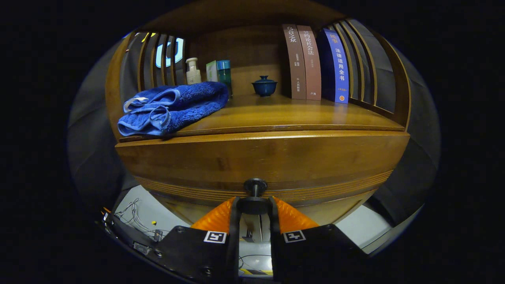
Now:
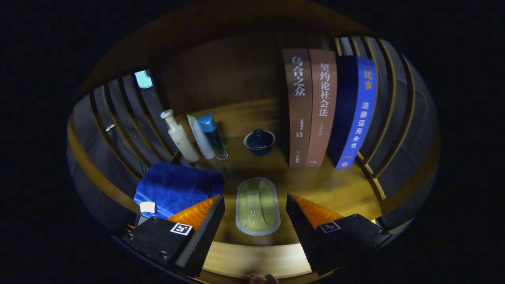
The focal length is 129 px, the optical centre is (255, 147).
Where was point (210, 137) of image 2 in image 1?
[222, 75]
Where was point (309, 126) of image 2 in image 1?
[303, 60]
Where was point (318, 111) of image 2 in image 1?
[307, 51]
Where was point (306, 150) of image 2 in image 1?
[304, 79]
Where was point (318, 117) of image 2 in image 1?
[308, 55]
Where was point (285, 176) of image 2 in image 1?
[289, 103]
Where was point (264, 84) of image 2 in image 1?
[270, 54]
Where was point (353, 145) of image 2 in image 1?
[342, 77]
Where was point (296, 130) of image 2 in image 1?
[294, 61]
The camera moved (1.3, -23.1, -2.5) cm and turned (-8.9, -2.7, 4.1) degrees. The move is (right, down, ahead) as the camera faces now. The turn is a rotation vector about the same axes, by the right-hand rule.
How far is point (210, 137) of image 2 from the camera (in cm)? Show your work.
In image 1: (222, 75)
Lens distortion: too large to triangulate
Depth ≈ 27.9 cm
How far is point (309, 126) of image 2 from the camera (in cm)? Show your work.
In image 1: (303, 60)
Lens distortion: too large to triangulate
Depth ≈ 19.6 cm
